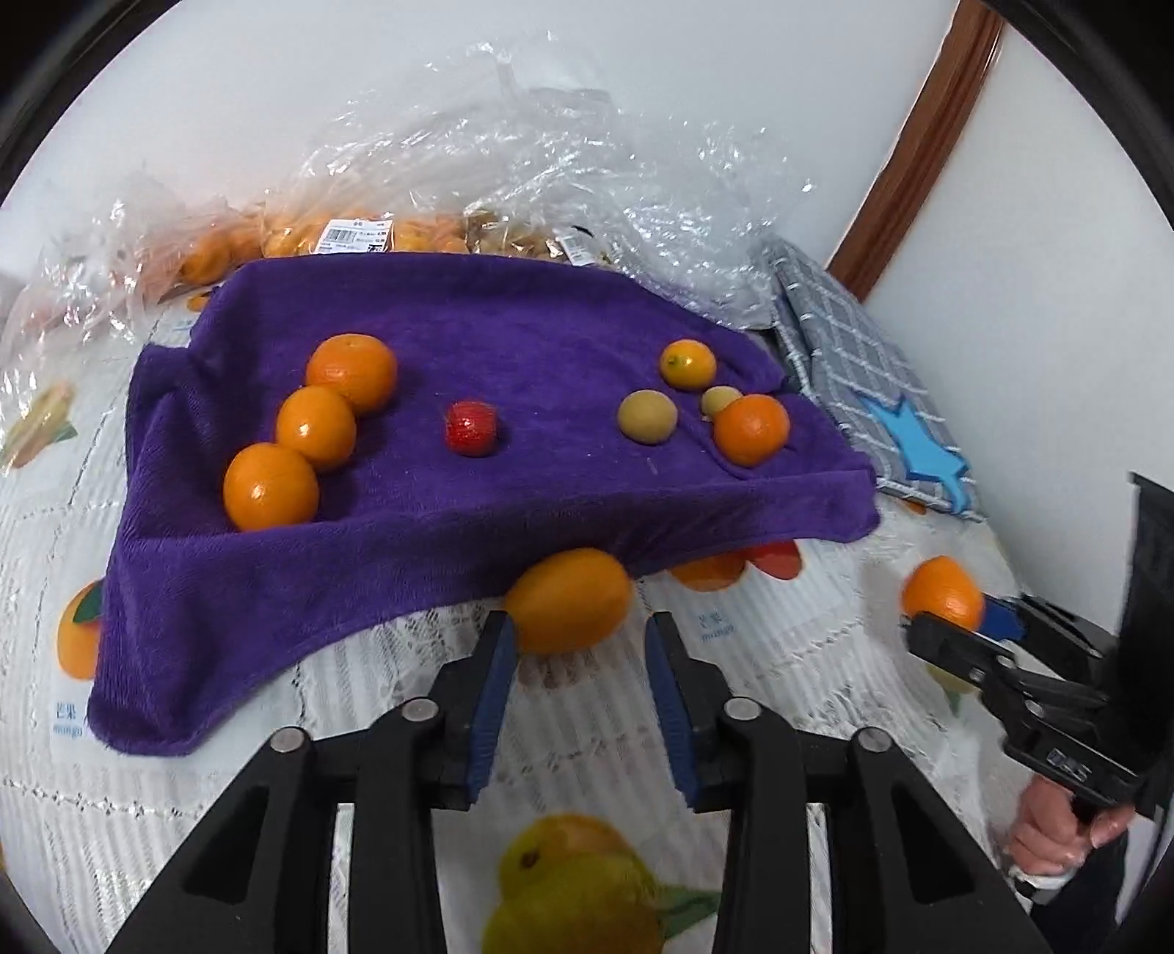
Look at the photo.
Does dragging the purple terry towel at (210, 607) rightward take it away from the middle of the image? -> No
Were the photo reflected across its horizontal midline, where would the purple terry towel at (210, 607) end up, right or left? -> Left
